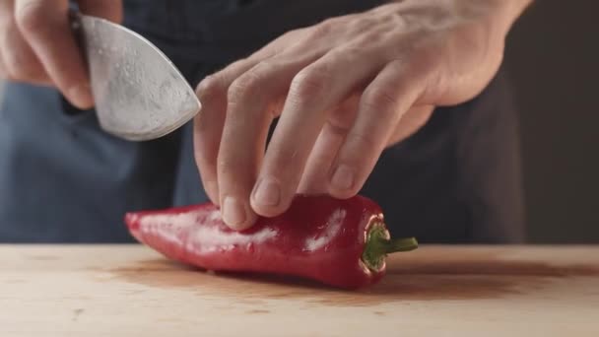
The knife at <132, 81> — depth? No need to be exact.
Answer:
Looks like 28in.
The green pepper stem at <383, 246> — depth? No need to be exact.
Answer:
Looks like 26in.
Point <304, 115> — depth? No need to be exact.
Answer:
Looks like 24in.
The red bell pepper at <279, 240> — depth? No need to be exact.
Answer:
Looks like 26in.
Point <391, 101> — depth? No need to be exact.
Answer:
Looks like 25in.
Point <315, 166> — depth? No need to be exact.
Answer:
Looks like 28in.
